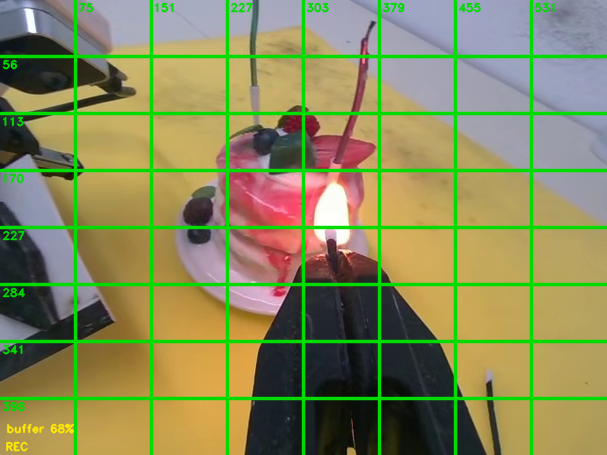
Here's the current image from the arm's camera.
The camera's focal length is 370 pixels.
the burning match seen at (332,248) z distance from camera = 10.6 centimetres
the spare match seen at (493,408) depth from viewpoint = 20.1 centimetres
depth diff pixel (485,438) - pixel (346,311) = 11.9 centimetres
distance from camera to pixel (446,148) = 41.0 centimetres
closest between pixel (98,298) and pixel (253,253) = pixel (98,298)
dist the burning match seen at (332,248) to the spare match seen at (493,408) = 16.4 centimetres
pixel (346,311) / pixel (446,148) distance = 38.5 centimetres
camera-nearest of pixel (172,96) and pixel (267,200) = pixel (267,200)
